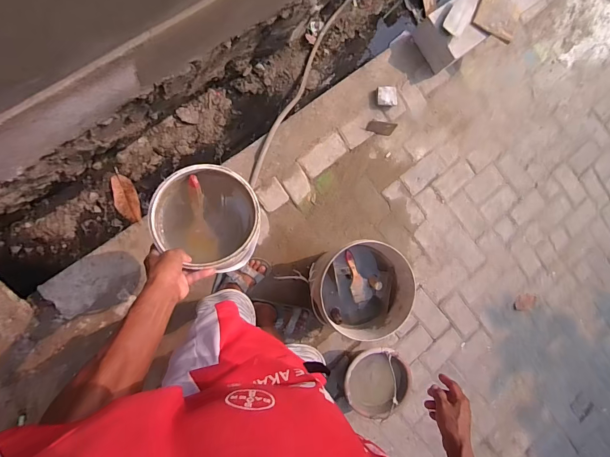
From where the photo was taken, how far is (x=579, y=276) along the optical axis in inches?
57.24

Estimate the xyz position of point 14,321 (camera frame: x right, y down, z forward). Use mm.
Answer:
(-843, 271, 1093)

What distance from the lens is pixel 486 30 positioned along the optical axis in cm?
125.3

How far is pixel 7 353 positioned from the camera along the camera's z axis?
109.0 cm

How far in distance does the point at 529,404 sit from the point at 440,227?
2.815 ft

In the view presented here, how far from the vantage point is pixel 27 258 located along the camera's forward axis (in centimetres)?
142.7

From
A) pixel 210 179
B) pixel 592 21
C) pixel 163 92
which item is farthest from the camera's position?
pixel 592 21

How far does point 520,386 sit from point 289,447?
5.222ft

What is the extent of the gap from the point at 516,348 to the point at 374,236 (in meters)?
0.789

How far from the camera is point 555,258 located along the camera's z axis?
1.448 meters

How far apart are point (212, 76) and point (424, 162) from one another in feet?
3.029

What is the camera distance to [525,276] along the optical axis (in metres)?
1.430

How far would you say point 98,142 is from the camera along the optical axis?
126.5 cm

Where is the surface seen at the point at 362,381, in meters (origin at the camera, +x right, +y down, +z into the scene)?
(0.206, 0.539, 1.207)

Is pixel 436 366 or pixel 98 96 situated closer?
pixel 98 96

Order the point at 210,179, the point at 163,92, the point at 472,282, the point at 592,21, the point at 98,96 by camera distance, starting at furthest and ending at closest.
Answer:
the point at 592,21 > the point at 472,282 > the point at 163,92 > the point at 98,96 > the point at 210,179

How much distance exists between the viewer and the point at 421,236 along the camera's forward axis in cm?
139.9

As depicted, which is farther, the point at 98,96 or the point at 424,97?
the point at 424,97

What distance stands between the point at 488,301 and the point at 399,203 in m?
0.558

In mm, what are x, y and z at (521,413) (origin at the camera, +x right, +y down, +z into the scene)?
(926, 788, 1409)

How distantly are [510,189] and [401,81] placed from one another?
26.03 inches

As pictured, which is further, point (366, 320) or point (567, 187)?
point (567, 187)

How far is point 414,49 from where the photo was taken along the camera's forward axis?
1357mm
